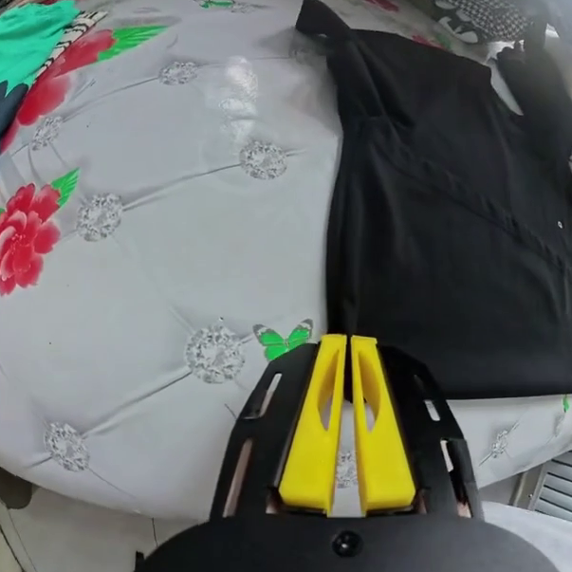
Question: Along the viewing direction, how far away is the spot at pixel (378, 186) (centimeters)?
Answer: The range from the camera to the spot at pixel (378, 186) is 20.1 cm.

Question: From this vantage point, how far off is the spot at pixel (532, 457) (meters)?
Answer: In camera coordinates, the spot at pixel (532, 457) has a depth of 0.216 m.

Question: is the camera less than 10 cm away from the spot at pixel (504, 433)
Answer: No

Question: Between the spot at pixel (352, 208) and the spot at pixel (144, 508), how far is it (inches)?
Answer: The estimated distance from the spot at pixel (352, 208) to the spot at pixel (144, 508) is 10.3 in.

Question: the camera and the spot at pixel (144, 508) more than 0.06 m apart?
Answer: Yes

